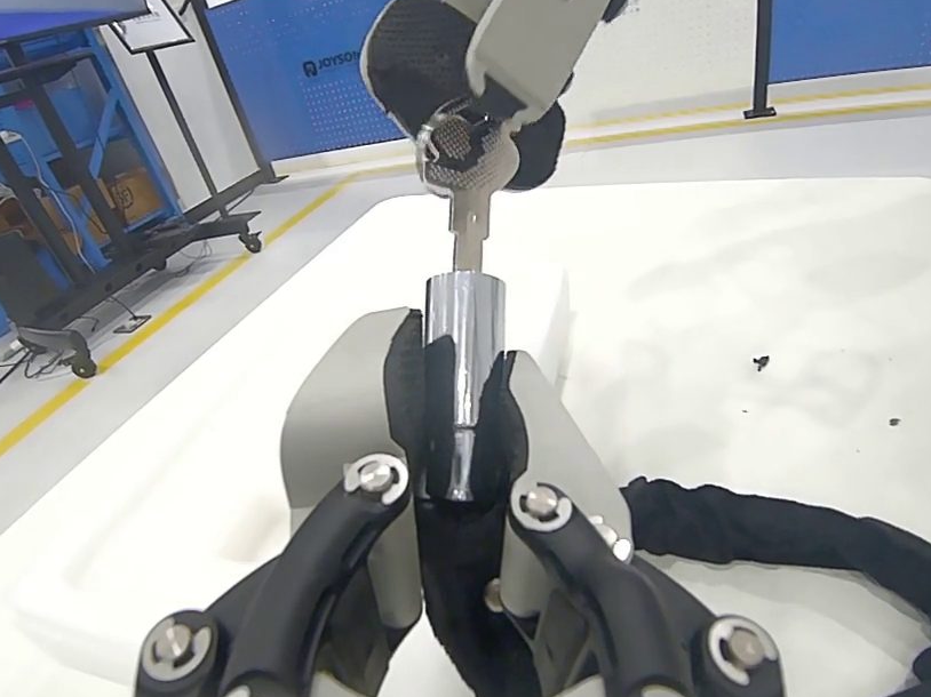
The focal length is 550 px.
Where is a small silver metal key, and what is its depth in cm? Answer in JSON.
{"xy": [462, 183], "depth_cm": 13.2}
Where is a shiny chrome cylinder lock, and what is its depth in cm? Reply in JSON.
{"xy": [466, 322], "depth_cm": 12.3}
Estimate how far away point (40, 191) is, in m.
2.095
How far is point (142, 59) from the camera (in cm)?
273.6
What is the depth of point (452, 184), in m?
0.133
